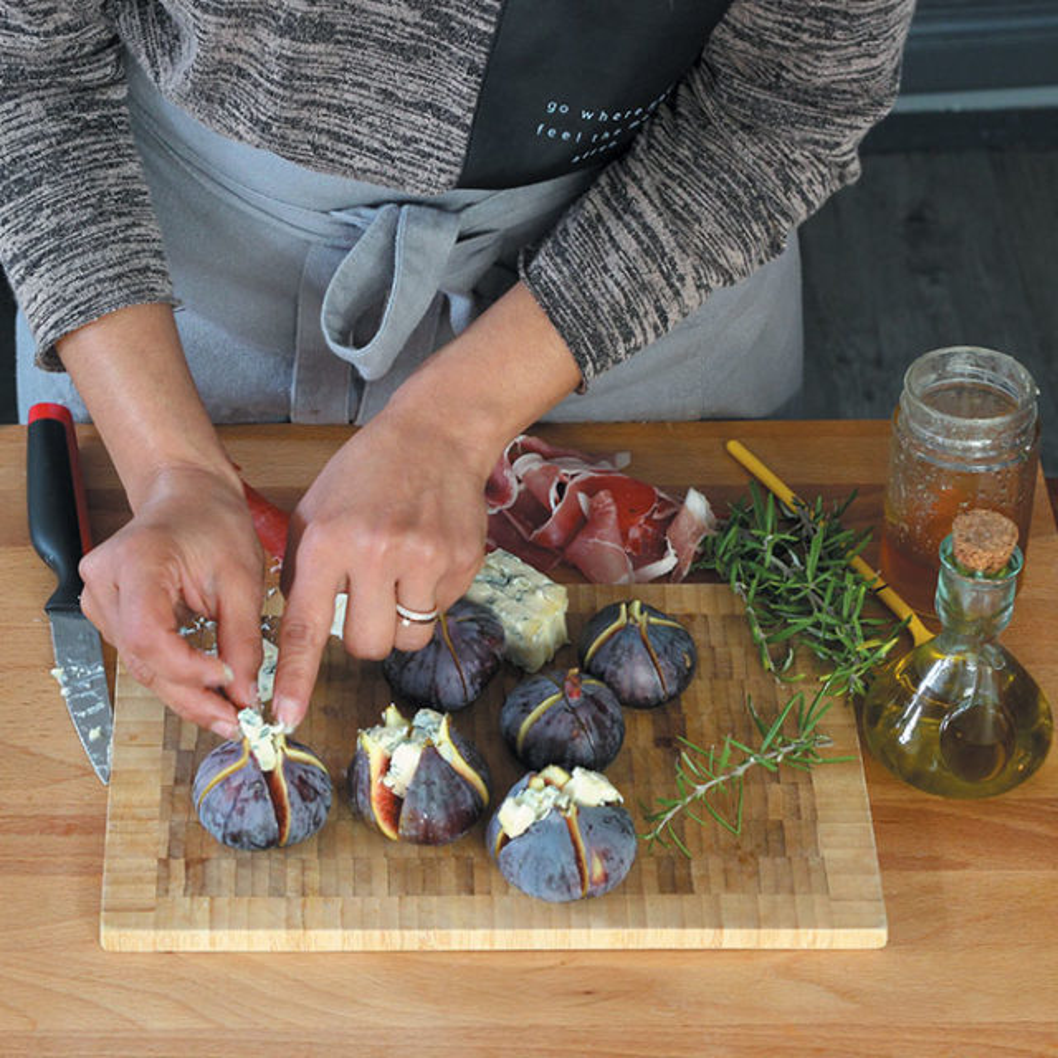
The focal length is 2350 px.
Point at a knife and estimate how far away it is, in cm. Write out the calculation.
Location: (63, 559)
Endpoints: (43, 404), (103, 781)
Span in the image = sqrt((103 - 43)^2 + (781 - 404)^2) = 382 px
Real span ≈ 16.2 cm
Distance from the camera = focal length * real span / span in the image = 2350 * 16.2 / 382 = 99.7 cm
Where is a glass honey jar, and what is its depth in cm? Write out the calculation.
Location: (956, 458)
Endpoints: (906, 597), (996, 352)
Span in the image = sqrt((996 - 906)^2 + (597 - 352)^2) = 261 px
Real span ≈ 10.7 cm
Distance from the camera = focal length * real span / span in the image = 2350 * 10.7 / 261 = 96.3 cm
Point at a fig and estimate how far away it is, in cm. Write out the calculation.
Location: (562, 835)
Endpoints: (488, 827), (635, 843)
Span in the image = sqrt((635 - 488)^2 + (843 - 827)^2) = 148 px
Real span ≈ 5.5 cm
Distance from the camera = focal length * real span / span in the image = 2350 * 5.5 / 148 = 87.3 cm
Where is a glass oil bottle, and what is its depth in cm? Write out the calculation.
Location: (961, 693)
Endpoints: (948, 795), (994, 514)
Span in the image = sqrt((994 - 948)^2 + (795 - 514)^2) = 285 px
Real span ≈ 11.1 cm
Distance from the camera = focal length * real span / span in the image = 2350 * 11.1 / 285 = 91.5 cm
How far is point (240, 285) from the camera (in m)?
1.120
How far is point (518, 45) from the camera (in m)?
0.946
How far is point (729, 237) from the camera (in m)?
1.008
